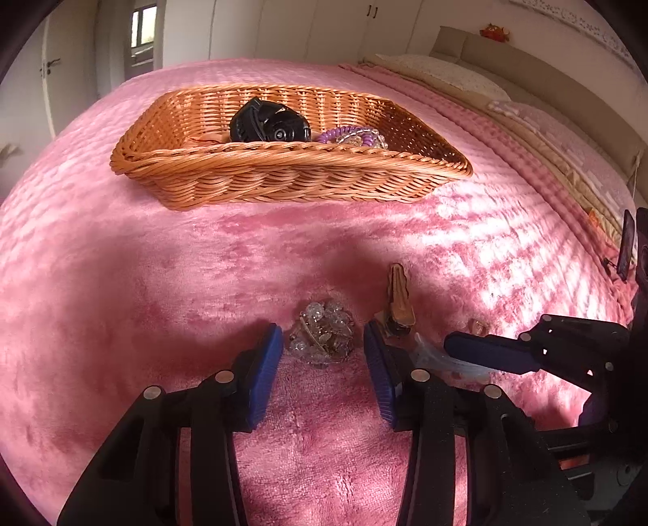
**please estimate depth for the woven orange wicker basket near (283, 178)
Answer in cm. Round it.**
16 cm

**Say which is more distant from the camera: the spot at pixel (434, 335) or the spot at pixel (467, 206).**
the spot at pixel (467, 206)

**I want to know how far the fuzzy pink bedspread near (162, 283) is from the camera. Answer in cm. Round it.**
12 cm

**Find the distance between the bronze metal hair clip near (399, 302) and the camera. Answer in cm. Round it.**
14 cm

